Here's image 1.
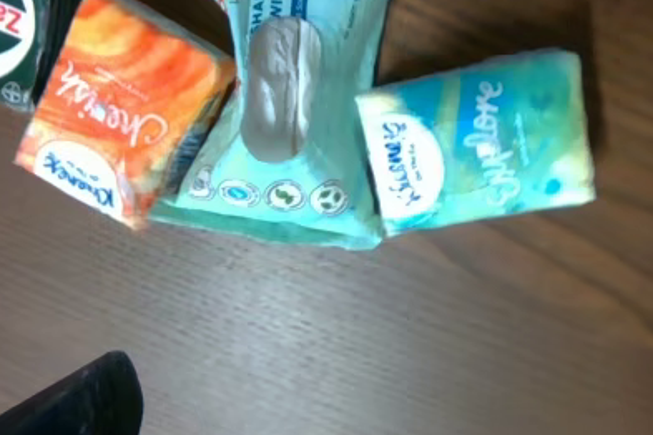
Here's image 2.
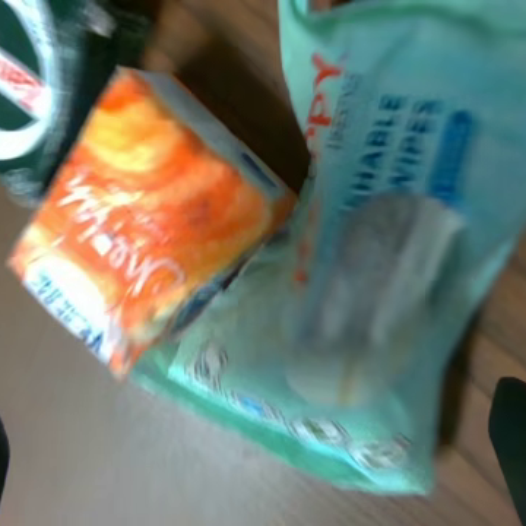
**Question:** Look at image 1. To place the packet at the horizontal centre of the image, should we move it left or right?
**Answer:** left

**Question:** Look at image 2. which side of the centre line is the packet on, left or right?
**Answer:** left

